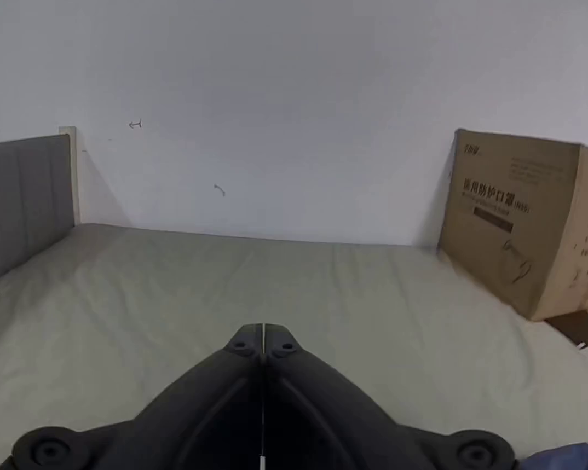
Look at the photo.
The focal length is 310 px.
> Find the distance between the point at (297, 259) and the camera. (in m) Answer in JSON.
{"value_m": 1.004}
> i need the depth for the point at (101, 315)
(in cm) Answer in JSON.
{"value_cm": 57.7}
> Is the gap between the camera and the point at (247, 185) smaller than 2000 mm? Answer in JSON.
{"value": true}
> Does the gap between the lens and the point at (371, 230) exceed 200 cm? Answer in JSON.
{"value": false}
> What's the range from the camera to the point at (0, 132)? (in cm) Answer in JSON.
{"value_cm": 89.1}
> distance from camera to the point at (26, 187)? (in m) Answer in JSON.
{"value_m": 0.695}
